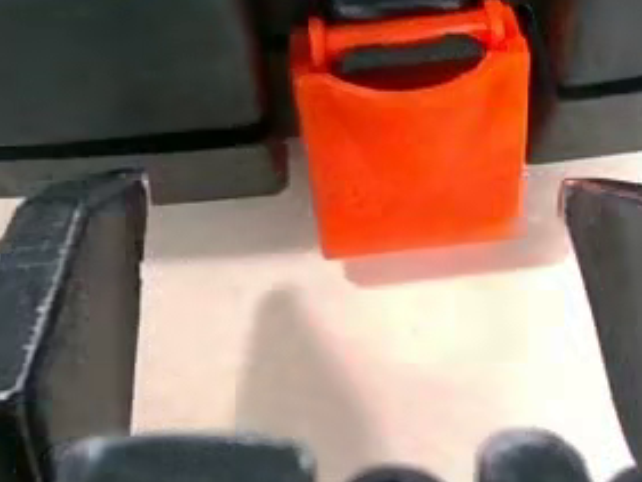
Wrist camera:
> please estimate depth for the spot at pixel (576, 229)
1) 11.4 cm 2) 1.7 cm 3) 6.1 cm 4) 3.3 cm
1
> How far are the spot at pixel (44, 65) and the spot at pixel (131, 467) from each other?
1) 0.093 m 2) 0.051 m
2
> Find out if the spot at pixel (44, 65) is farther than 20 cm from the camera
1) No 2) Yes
1
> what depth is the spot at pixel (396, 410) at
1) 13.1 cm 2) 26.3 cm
1
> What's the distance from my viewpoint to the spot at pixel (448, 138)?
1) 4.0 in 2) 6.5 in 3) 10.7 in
1
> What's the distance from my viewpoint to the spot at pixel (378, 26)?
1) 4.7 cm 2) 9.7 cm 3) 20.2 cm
2
